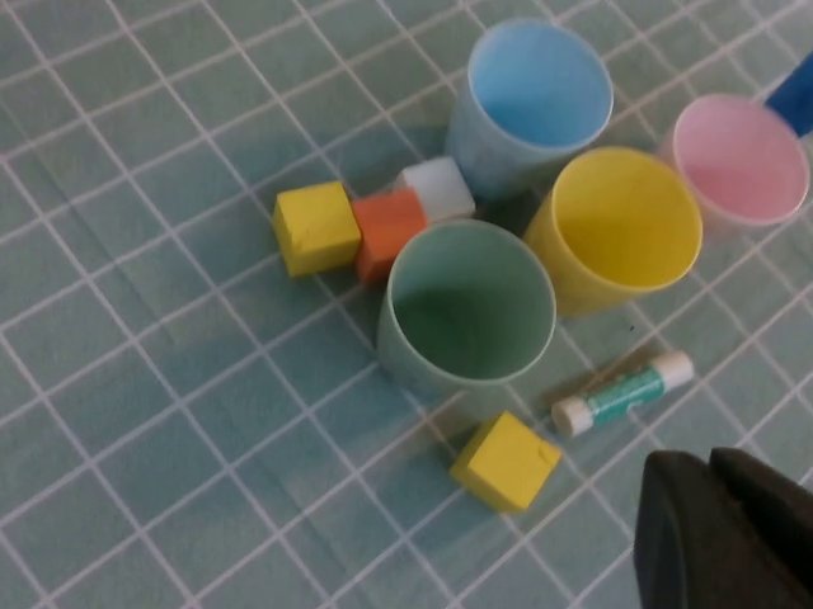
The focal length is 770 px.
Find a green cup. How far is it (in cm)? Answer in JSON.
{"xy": [466, 320], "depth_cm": 41.0}
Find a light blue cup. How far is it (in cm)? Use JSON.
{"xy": [535, 100], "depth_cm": 43.5}
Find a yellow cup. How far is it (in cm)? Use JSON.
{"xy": [616, 229], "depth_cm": 42.3}
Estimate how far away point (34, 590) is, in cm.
34.0
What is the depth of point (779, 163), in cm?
41.8
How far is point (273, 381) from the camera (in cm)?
39.0
